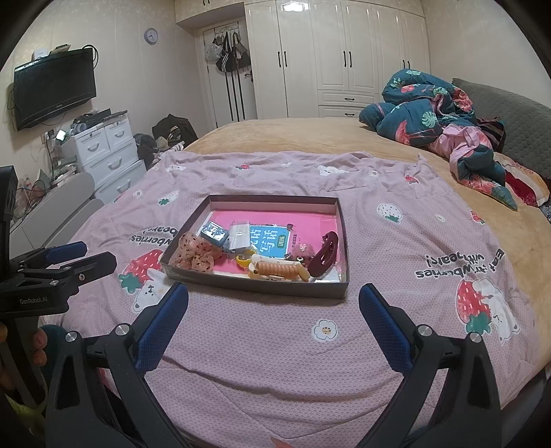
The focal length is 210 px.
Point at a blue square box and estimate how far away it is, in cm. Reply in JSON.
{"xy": [214, 232], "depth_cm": 35.6}
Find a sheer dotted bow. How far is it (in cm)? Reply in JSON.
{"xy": [195, 253], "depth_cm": 35.1}
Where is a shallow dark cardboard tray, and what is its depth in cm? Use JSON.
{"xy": [255, 285], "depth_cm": 29.2}
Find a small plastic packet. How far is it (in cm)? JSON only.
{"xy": [240, 234], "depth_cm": 38.8}
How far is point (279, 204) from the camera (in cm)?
46.9
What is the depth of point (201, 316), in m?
0.274
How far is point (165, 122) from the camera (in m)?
1.975
